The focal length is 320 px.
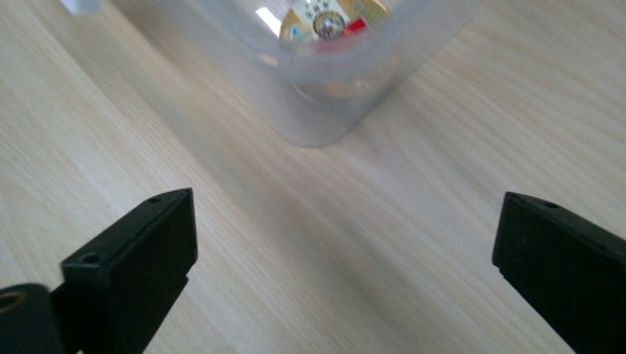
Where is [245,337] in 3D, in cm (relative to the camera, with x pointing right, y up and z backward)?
(-3.6, -8.7, -17.4)

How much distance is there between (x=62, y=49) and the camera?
20.8 cm

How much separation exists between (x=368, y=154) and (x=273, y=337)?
117mm

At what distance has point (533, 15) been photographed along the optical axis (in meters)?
0.216

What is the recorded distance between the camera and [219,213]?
0.614 feet

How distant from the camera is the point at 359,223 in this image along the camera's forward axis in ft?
0.611

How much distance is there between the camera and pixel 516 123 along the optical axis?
0.199m

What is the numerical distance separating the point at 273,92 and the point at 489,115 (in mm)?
136

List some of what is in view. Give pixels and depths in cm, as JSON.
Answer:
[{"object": "box", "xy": [325, 95], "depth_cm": 20.3}]

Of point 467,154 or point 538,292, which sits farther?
point 467,154

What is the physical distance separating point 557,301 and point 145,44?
0.800 feet

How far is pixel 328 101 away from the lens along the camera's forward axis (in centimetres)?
20.2

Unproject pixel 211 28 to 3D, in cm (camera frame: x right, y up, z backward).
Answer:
(-6.6, 9.9, -21.2)

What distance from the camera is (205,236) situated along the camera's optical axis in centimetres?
18.4

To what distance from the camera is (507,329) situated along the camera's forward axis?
0.573 ft

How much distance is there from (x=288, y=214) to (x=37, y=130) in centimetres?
16.4

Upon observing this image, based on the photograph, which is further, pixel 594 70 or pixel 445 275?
pixel 594 70

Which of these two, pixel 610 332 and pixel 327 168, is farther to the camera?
pixel 327 168
